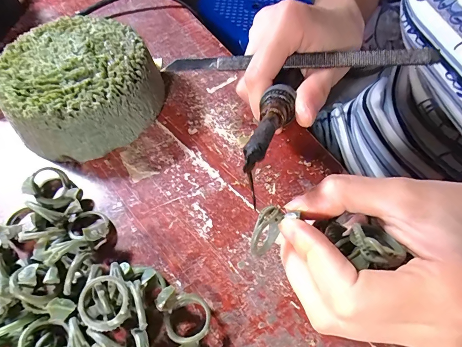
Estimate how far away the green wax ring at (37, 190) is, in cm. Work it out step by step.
Edge pixels: (21, 189), (67, 176)
Physical size: about 3.0 cm
Size in pixels = sqrt((67 - 21)^2 + (189 - 176)^2) = 48 px
Focal length: about 310 px
Distance = focal length * physical size / size in pixels = 310 * 3.0 / 48 = 19.4 cm
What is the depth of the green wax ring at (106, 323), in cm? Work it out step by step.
Edge pixels: (103, 275), (103, 331)
Physical size: about 2.6 cm
Size in pixels = 331 - 275 = 56 px
Distance = focal length * physical size / size in pixels = 310 * 2.6 / 56 = 14.4 cm
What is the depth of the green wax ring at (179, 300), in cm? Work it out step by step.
Edge pixels: (182, 291), (182, 346)
Physical size: about 2.9 cm
Size in pixels = 346 - 291 = 55 px
Distance = focal length * physical size / size in pixels = 310 * 2.9 / 55 = 16.3 cm
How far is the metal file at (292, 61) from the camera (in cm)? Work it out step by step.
Edge pixels: (162, 68), (440, 56)
Physical size: about 17.3 cm
Size in pixels = sqrt((440 - 162)^2 + (68 - 56)^2) = 278 px
Distance = focal length * physical size / size in pixels = 310 * 17.3 / 278 = 19.3 cm
